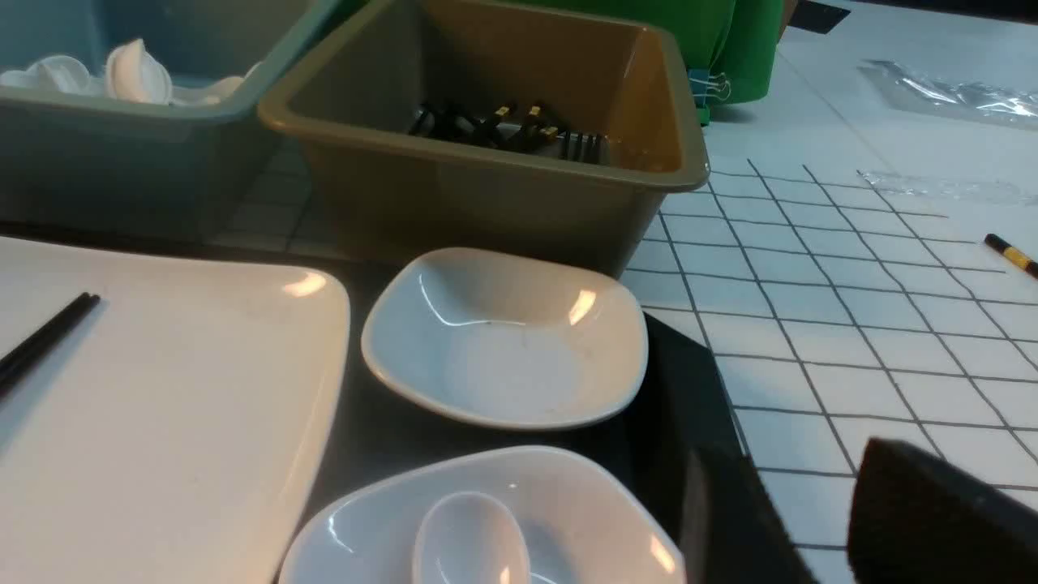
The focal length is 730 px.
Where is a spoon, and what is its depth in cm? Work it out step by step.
Location: (470, 544)
Opposite edges: (416, 537), (522, 537)
Size in pixels = 522 − 416 = 106 px
Physical size ≈ 3.7 cm
Depth = focal length × physical size / size in pixels = 730 × 3.7 / 106 = 25.5 cm
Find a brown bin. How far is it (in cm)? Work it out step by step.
Location: (419, 193)
Opposite edges: (264, 121), (704, 147)
Size in pixels = √((704 − 264)² + (147 − 121)²) = 441 px
Physical size ≈ 22.2 cm
Depth = focal length × physical size / size in pixels = 730 × 22.2 / 441 = 36.7 cm
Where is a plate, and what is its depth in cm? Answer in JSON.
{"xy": [503, 339], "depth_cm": 36.6}
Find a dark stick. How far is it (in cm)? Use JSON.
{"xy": [37, 345], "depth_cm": 31.5}
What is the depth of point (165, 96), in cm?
48.4
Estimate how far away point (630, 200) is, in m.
0.36
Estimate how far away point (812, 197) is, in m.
0.57
